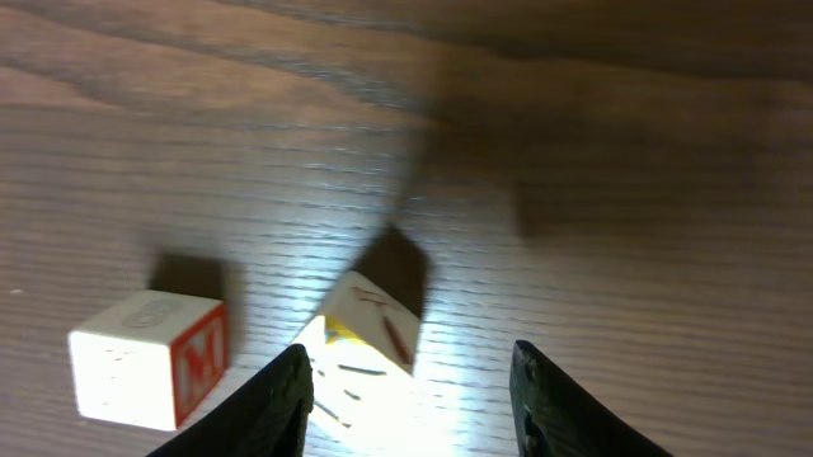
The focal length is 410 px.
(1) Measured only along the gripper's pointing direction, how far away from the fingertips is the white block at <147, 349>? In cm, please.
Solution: roughly 1.7 cm
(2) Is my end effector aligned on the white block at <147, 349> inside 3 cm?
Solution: no
